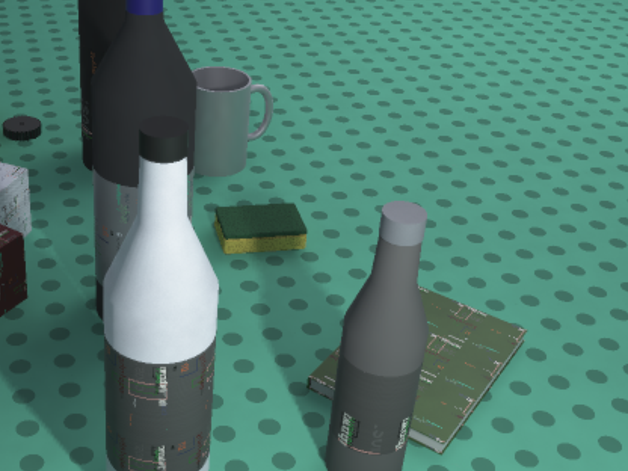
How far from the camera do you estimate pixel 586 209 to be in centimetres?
115.1

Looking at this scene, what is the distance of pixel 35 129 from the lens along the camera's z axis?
3.836ft

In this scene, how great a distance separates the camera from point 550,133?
1317 millimetres

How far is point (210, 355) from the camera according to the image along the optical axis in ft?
2.111

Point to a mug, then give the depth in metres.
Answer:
(225,120), 1.095 metres

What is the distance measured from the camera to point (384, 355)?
0.673 m

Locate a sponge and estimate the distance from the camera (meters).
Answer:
(260, 228), 0.999 meters

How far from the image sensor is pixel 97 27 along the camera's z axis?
101.5 cm

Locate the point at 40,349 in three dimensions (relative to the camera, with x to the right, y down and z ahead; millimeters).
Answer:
(-244, 101, 840)

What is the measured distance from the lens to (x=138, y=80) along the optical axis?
2.451 feet

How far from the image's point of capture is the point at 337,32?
5.178ft

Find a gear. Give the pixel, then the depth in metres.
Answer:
[21,129], 1.163 metres
